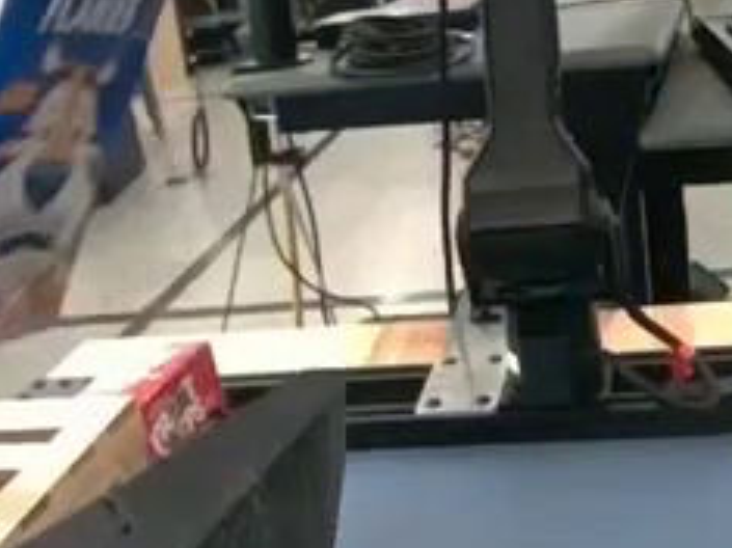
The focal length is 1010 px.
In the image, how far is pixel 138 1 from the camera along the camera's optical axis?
245 mm

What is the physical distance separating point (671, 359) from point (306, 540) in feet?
1.897

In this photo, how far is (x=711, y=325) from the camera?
68.1 centimetres

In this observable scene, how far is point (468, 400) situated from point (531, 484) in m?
0.076

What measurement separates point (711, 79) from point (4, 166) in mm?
1125

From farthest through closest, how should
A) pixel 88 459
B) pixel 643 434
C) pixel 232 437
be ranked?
pixel 643 434 > pixel 88 459 > pixel 232 437

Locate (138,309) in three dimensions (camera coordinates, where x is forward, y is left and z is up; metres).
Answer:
(3.335, 0.715, -0.112)

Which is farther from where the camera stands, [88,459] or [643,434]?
[643,434]

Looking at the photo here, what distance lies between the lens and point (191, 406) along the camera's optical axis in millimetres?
504

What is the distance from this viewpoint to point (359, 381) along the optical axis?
27.75 inches

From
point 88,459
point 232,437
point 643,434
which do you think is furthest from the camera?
point 643,434

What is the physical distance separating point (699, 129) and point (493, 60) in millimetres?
593

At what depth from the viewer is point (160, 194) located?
4575 millimetres

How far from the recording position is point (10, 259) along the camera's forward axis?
247 millimetres

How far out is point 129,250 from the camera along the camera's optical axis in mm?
3911

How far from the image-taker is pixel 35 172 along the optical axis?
244mm

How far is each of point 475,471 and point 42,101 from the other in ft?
1.393

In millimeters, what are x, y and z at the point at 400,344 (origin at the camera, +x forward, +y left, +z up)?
(749, -27, -51)

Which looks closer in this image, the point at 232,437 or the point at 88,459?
the point at 232,437

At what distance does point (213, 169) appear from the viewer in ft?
15.499

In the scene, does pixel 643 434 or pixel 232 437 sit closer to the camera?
pixel 232 437

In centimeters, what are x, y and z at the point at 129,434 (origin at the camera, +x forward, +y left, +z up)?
(36.3, 8.1, -5.5)

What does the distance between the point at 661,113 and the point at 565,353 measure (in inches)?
23.94
